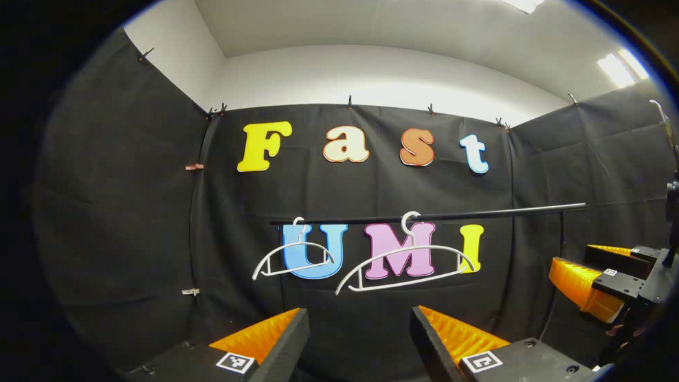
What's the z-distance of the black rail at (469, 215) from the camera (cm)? 42.1
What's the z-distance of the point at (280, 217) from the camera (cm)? 104.3
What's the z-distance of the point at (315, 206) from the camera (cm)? 106.2
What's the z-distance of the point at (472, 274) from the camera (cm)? 94.5
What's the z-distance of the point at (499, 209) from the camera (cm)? 103.5
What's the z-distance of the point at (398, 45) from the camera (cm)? 171.8
